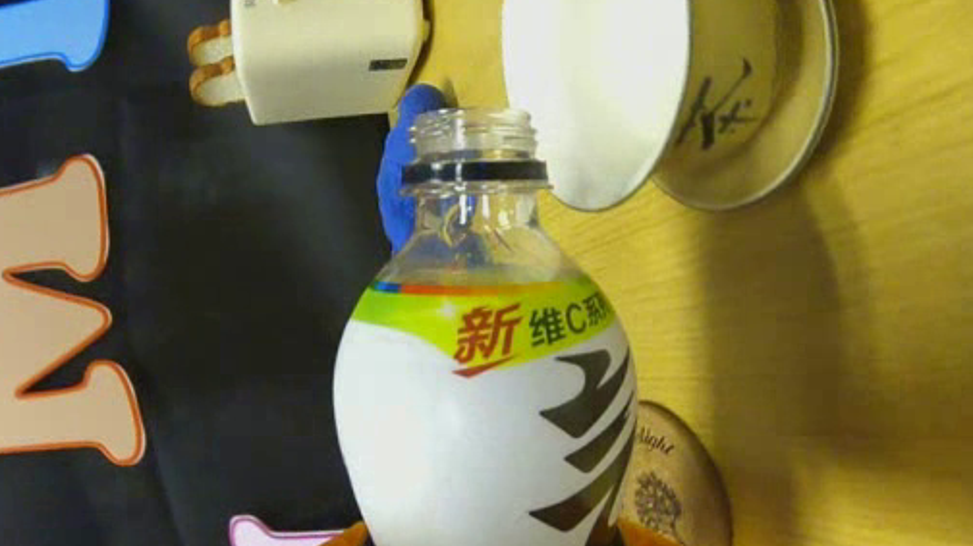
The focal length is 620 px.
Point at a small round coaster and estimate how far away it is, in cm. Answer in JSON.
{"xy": [759, 163], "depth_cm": 15.5}
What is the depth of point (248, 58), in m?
0.41
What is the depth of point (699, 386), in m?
0.21
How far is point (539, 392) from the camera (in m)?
0.10
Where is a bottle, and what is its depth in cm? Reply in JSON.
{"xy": [485, 365], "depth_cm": 9.4}
